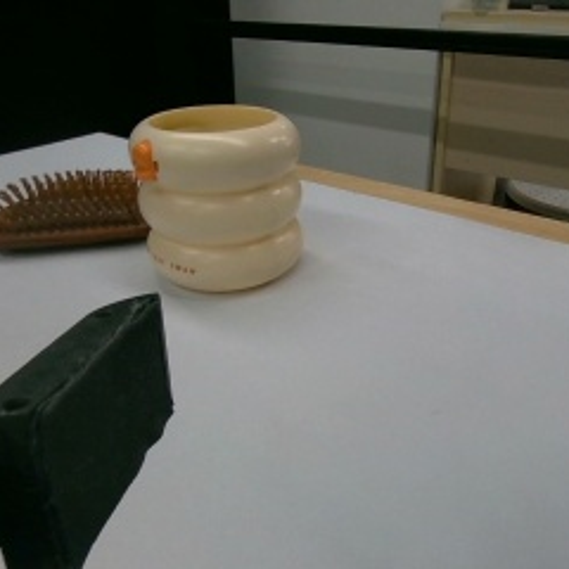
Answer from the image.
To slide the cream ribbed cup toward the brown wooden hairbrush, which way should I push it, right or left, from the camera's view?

left

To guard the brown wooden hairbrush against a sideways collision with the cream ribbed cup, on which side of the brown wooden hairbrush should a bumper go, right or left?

right

